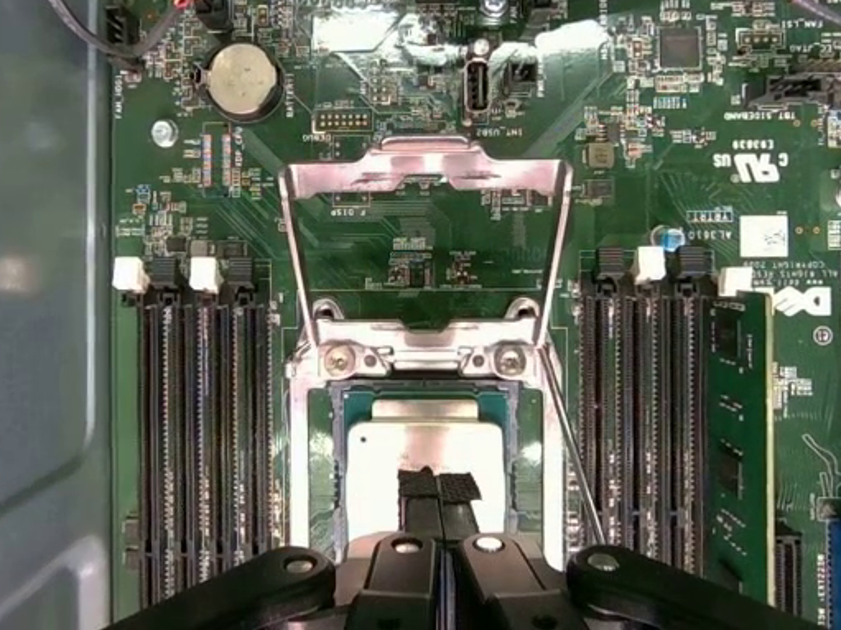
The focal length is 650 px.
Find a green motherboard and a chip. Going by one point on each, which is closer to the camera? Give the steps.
Green motherboard: pixel (734, 326), depth ≈ 16.1 cm
Chip: pixel (680, 43), depth ≈ 18.1 cm
Compare the depths: 16.1 < 18.1
Answer: green motherboard
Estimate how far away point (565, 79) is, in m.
0.183
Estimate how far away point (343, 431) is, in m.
0.179
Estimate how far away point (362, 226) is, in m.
0.185
